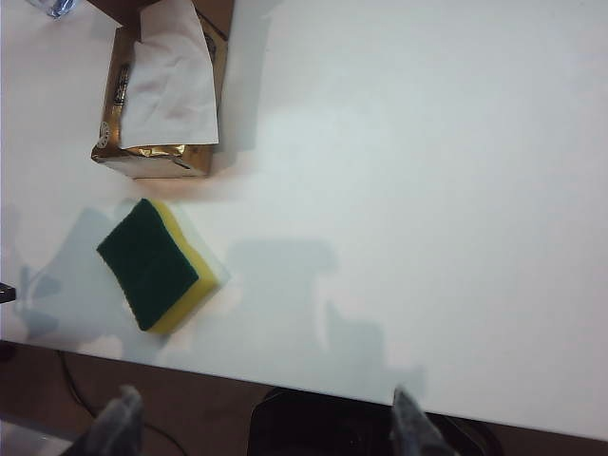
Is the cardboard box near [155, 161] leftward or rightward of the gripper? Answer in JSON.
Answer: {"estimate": "left"}
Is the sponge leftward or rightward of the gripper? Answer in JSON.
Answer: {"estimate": "left"}
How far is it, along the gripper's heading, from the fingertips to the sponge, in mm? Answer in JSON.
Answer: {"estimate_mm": 230}
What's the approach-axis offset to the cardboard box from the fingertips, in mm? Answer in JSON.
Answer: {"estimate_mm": 290}
